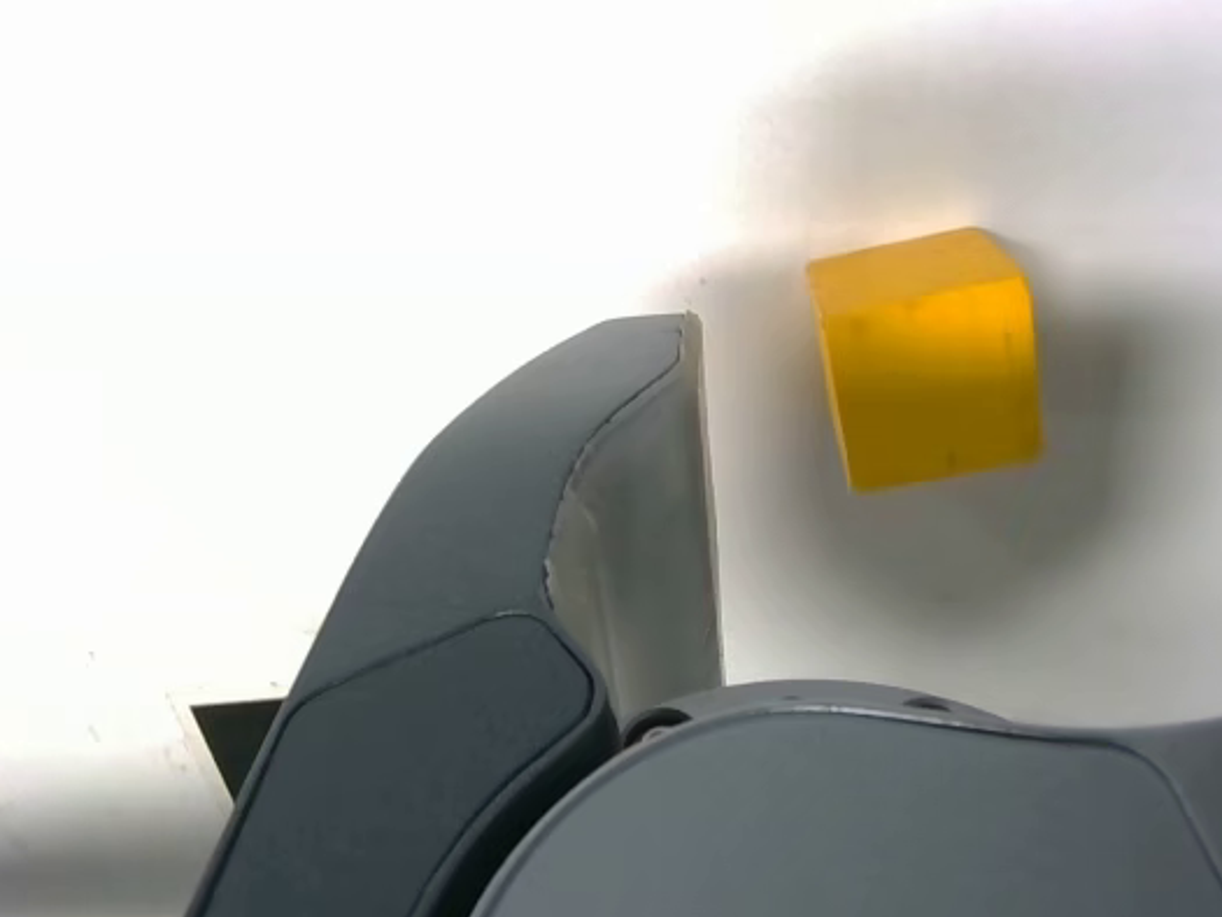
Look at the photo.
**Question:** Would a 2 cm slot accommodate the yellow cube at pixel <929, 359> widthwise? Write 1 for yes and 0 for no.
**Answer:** 0

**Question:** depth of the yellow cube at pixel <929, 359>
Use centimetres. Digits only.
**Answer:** 17.8

